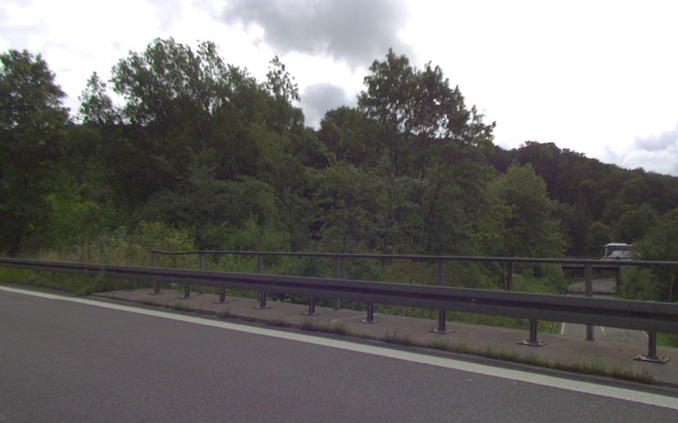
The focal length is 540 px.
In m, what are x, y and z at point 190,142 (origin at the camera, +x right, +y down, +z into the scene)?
(-9.46, -4.25, 34.87)

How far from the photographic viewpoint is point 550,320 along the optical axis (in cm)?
604

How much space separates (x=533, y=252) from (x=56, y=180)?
3905cm

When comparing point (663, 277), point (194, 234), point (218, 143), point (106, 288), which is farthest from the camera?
point (663, 277)

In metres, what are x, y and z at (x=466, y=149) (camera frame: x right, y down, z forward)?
(8.52, -3.97, 35.78)

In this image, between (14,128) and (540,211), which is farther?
(540,211)

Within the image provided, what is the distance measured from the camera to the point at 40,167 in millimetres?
34093

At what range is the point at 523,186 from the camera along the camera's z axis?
5096cm

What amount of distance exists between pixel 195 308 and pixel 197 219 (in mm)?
16676

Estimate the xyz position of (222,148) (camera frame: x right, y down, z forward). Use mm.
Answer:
(-8019, -4227, 37599)

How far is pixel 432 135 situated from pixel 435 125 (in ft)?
9.59

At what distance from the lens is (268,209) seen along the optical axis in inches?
1183

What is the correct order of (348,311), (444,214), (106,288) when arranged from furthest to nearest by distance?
(444,214) → (348,311) → (106,288)

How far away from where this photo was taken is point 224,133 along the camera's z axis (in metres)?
37.0

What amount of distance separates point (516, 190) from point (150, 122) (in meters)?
33.4

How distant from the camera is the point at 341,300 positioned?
829 cm

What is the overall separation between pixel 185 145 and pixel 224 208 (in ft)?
21.9

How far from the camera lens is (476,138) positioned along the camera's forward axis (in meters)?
38.8

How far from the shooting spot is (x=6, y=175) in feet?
102

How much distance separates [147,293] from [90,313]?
3422 millimetres

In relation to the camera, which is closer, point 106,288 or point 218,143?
point 106,288

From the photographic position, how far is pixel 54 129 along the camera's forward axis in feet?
103

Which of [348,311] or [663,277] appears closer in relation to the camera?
[348,311]
